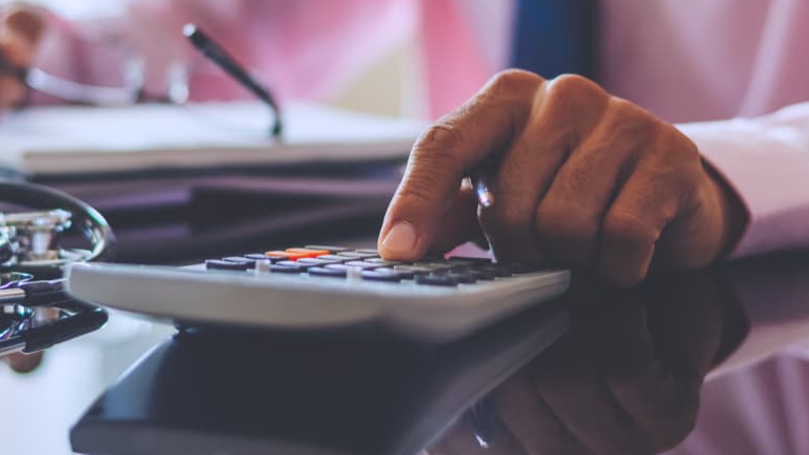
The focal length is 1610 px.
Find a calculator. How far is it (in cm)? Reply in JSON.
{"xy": [323, 292], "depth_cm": 45.8}
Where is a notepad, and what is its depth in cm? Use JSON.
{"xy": [161, 139], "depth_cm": 76.8}
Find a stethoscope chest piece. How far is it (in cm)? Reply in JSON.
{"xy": [34, 233], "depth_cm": 57.7}
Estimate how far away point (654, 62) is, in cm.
107.0
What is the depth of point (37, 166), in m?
0.696
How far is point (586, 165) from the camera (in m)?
0.573
